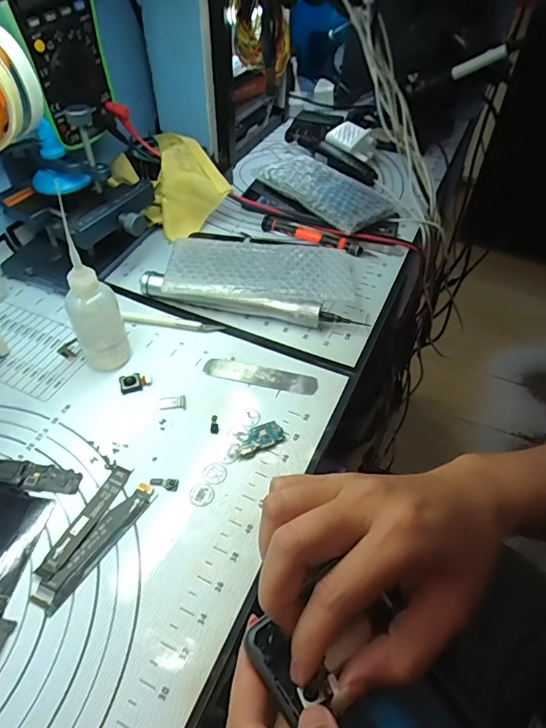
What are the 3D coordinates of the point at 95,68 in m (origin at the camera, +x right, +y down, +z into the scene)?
(-0.166, -0.276, 0.442)

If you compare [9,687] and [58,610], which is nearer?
[9,687]

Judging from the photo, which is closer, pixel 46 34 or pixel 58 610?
pixel 58 610

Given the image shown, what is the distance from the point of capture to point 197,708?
9.81 inches

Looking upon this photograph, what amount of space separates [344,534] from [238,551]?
109 millimetres

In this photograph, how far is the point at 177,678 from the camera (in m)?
0.26

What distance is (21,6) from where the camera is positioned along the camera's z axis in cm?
36.9

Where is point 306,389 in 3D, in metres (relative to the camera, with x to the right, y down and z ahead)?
(0.028, 0.021, 0.392)

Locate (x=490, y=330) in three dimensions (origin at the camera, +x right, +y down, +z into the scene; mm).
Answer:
(716, -110, 1564)

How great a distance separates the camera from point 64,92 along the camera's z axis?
43.3 cm

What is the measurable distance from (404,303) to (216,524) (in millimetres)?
429

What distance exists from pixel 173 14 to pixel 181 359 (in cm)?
37.2

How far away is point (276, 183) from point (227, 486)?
0.38 metres

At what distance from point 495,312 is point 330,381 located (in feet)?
4.59

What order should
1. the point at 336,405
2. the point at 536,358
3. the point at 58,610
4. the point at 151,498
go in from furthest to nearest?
the point at 536,358
the point at 336,405
the point at 151,498
the point at 58,610

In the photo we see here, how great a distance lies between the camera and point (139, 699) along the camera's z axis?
0.25m

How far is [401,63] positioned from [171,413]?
0.64 m

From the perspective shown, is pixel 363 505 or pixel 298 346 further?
pixel 298 346

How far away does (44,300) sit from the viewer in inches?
17.70

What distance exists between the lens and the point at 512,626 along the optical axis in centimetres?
50.7

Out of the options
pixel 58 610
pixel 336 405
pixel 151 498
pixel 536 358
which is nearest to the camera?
pixel 58 610

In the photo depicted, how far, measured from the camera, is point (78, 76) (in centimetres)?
43.7

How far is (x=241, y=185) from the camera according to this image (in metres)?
0.60
